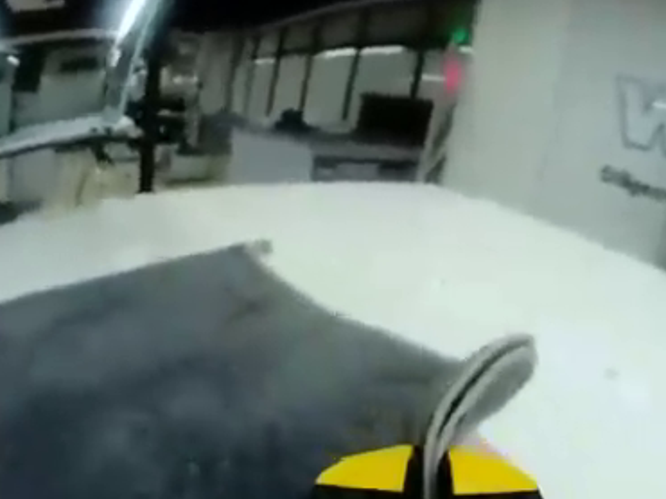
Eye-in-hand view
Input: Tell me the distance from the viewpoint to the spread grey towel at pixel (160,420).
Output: approximately 7 inches
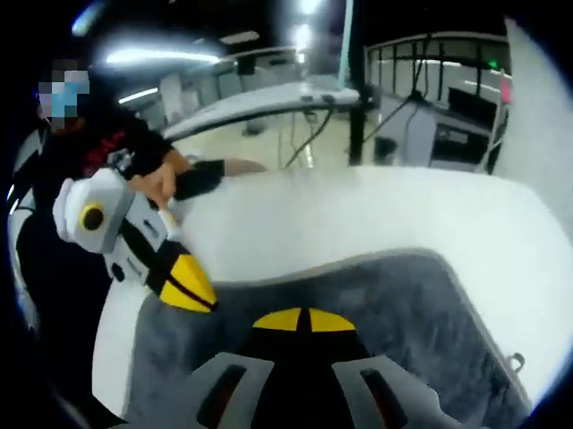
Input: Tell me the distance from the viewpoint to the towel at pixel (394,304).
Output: approximately 5 inches
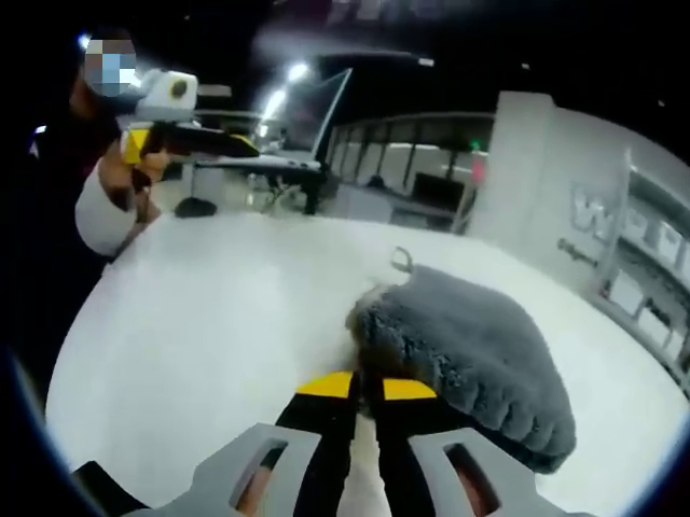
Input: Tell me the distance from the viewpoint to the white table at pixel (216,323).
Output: approximately 6 inches
